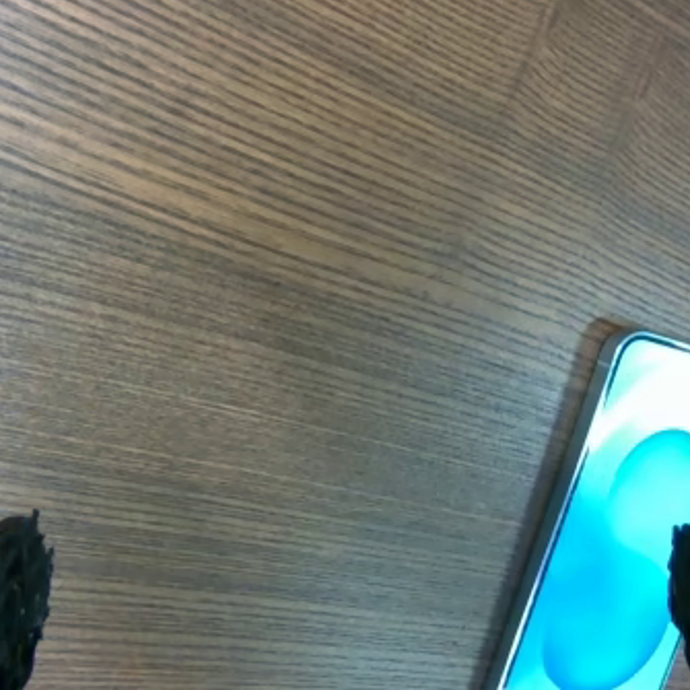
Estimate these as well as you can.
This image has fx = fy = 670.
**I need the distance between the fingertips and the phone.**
0.149m

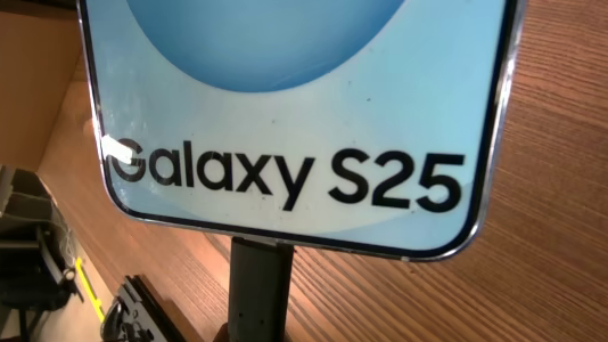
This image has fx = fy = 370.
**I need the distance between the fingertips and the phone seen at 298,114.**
0.062m

